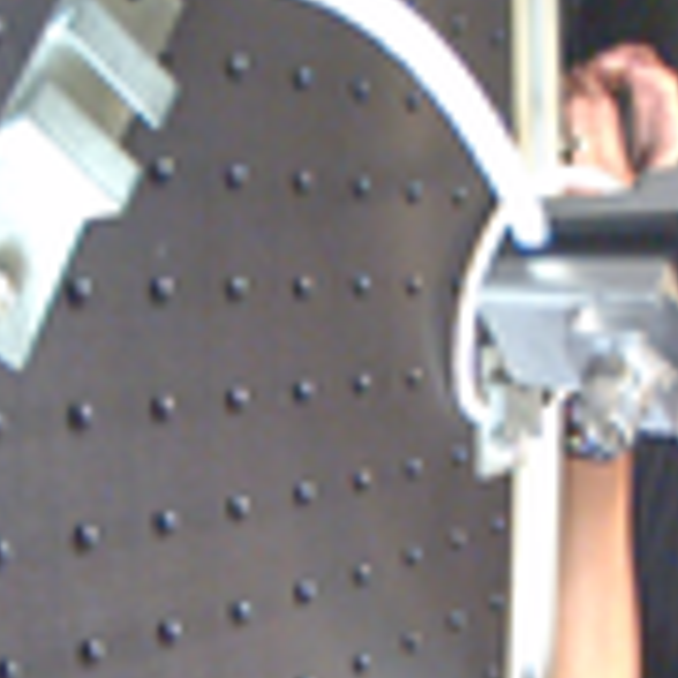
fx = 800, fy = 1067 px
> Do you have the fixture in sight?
yes
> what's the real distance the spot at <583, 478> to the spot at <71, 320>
around 0.40m
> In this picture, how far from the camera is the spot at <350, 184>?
around 0.26m
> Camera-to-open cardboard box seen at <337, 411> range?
I can't see the open cardboard box here.
